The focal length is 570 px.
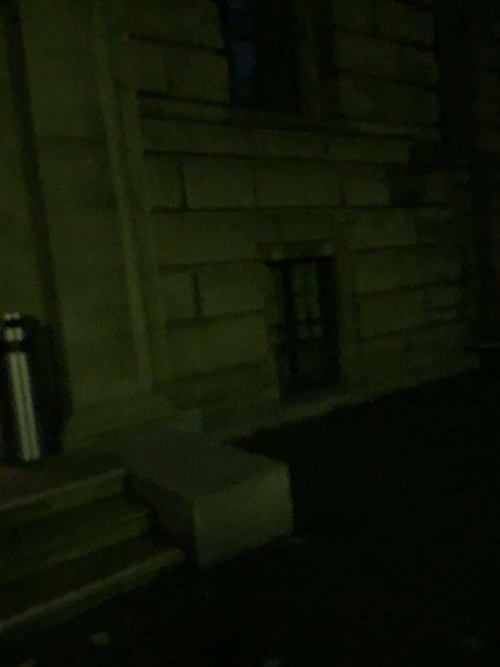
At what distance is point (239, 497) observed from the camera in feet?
10.5

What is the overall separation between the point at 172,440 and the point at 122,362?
909 mm

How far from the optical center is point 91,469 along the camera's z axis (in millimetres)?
3654

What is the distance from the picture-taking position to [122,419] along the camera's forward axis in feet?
14.8

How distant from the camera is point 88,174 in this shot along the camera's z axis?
171 inches

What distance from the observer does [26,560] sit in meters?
2.96

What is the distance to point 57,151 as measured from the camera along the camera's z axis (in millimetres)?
4215

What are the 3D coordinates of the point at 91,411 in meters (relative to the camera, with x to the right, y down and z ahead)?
(-1.21, 0.65, 4.32)

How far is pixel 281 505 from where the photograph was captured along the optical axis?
3.38 meters

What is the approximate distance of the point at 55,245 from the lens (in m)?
4.21

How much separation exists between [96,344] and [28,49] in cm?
222

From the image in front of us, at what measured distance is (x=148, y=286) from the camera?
498cm

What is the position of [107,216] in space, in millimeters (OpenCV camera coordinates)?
(-1115, -862, 4438)

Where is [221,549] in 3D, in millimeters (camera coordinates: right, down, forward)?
(-152, 1232, 3117)
